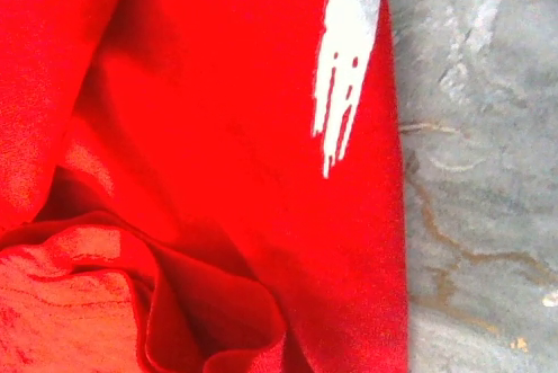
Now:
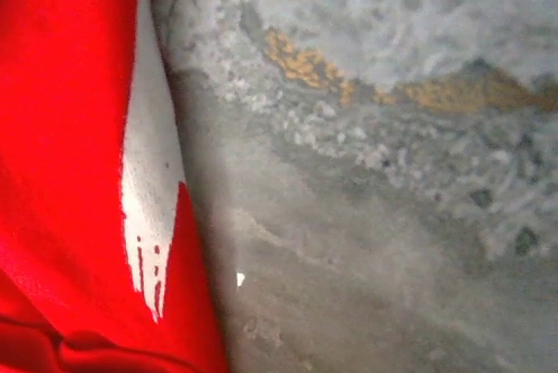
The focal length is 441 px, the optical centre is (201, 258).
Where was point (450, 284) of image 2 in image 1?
out of view
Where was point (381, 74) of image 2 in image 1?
out of view
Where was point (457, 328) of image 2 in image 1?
out of view
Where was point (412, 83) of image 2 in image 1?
out of view
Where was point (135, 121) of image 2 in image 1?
out of view
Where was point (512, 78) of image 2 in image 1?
out of view
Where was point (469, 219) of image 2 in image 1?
out of view
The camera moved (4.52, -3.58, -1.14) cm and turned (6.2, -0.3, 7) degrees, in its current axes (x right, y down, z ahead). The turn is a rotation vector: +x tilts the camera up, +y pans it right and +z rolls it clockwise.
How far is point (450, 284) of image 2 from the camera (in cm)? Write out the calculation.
Match in image 1: out of view, so can't triangulate
Depth by eye ≈ 5.4 cm
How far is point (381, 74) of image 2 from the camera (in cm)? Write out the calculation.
Match in image 1: out of view, so can't triangulate
Depth by eye ≈ 4.8 cm
